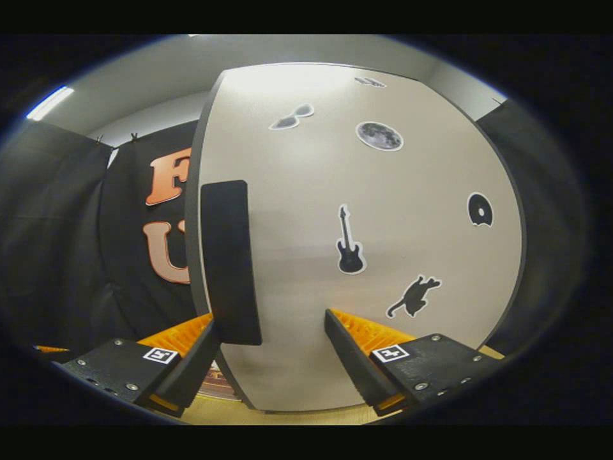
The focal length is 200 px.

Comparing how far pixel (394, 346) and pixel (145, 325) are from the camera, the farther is pixel (145, 325).
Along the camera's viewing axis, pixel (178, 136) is 0.63 m out.
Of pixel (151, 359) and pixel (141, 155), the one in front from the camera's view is pixel (151, 359).
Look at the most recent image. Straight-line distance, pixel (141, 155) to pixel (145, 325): 0.85 m.
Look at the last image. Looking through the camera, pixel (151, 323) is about 0.45 m away.
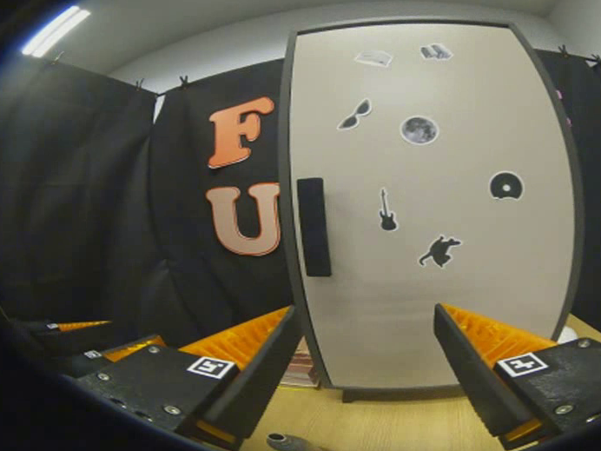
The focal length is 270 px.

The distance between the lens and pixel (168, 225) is 0.94 m.
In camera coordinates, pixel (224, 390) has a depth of 0.07 m.
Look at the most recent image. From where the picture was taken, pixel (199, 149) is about 0.92 m away.
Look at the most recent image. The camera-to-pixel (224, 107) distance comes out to 0.90 m.
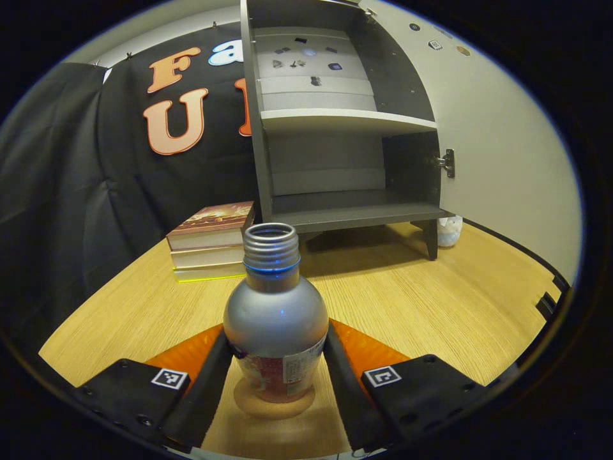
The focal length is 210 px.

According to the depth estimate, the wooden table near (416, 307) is 0.30 m from the camera.
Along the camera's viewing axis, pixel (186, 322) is 0.28 m out.
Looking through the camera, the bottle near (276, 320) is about 0.09 m away.
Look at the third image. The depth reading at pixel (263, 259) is 0.09 m.
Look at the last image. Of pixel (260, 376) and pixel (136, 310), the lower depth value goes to pixel (260, 376).
